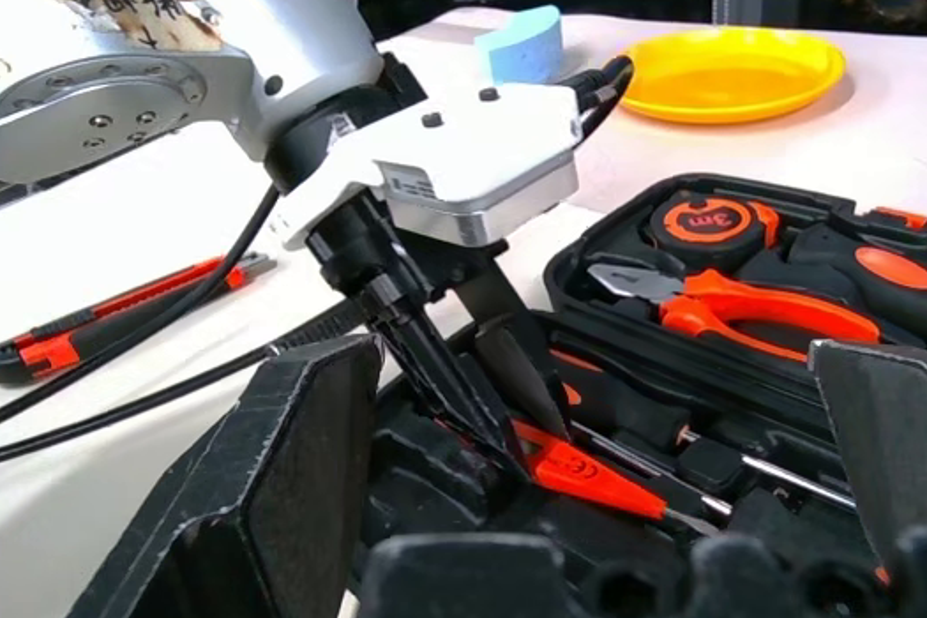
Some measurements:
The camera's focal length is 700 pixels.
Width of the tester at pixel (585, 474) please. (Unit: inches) 0.6 inches
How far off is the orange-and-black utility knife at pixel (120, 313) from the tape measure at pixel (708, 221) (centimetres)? 31.2 centimetres
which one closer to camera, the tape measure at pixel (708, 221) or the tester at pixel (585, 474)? the tester
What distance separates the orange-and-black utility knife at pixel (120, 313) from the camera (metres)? 0.372 metres
